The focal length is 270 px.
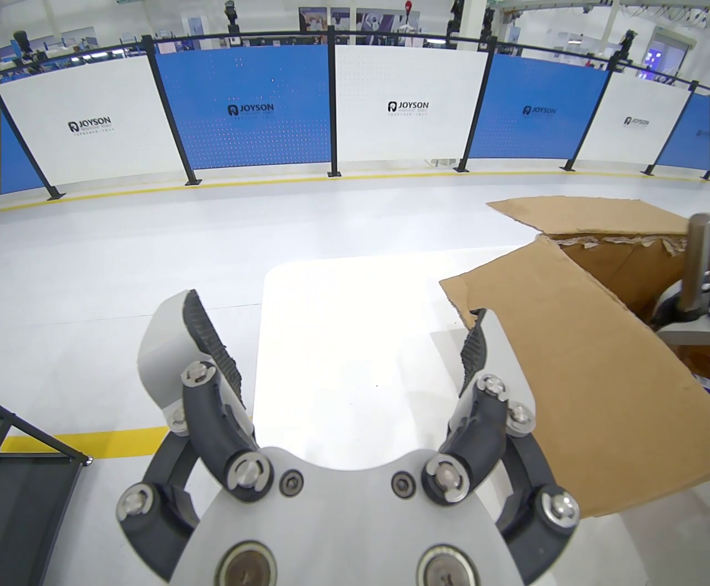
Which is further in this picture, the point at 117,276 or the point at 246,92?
the point at 246,92

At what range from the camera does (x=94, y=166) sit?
2322mm

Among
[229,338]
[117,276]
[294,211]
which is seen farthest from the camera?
[294,211]

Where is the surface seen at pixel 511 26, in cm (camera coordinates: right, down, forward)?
(290.5, -476.6, 417.0)

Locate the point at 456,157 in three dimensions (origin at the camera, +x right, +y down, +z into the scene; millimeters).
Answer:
(1240, -1565, 2879)

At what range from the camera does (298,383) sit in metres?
0.32

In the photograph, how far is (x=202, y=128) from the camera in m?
2.31

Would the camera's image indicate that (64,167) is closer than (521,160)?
Yes

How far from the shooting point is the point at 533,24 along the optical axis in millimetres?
4193

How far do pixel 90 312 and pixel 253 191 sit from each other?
1.60 m

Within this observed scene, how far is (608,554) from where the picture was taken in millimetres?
208

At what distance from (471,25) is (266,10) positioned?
3.94 meters

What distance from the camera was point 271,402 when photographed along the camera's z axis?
30.4 cm

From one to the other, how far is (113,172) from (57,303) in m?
1.68

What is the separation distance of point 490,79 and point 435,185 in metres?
1.14

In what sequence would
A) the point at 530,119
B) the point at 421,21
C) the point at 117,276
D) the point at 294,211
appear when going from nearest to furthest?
the point at 117,276, the point at 294,211, the point at 530,119, the point at 421,21

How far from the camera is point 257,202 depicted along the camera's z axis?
2267 mm

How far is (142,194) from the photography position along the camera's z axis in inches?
93.89

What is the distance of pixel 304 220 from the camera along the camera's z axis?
2.04 meters

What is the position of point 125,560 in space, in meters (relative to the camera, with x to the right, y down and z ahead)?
(-0.653, 0.775, 0.693)

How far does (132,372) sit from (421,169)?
121.74 inches

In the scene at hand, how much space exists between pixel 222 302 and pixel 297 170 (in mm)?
1880

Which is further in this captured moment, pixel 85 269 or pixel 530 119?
pixel 530 119
